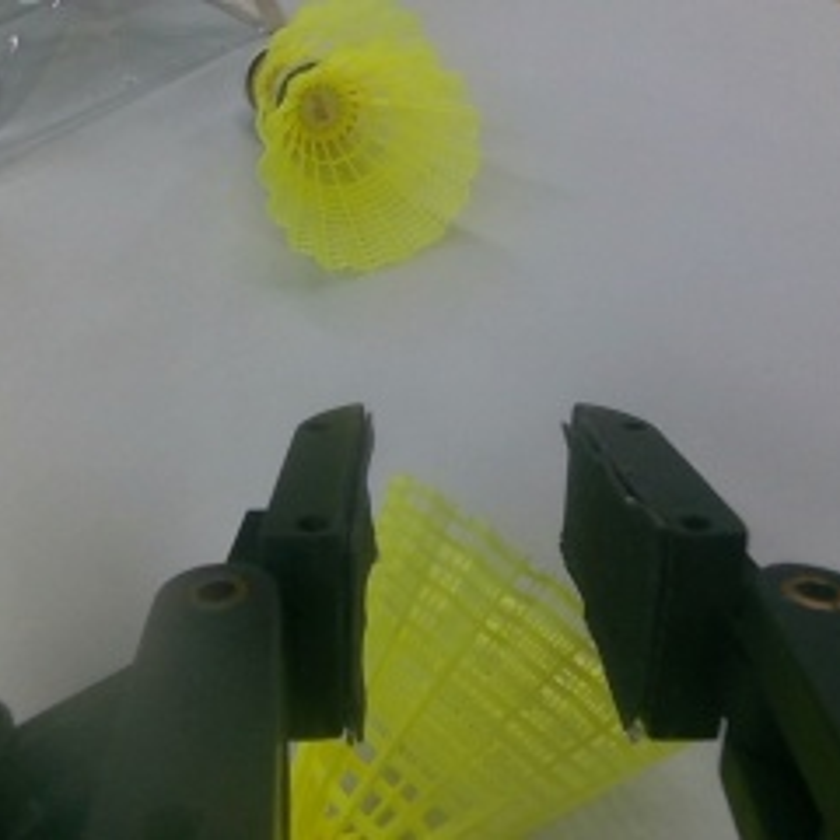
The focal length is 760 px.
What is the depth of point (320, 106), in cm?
24.2
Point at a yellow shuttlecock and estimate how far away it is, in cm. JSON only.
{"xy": [369, 120], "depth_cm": 24.6}
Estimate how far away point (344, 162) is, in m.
0.250
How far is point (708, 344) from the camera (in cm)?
20.5
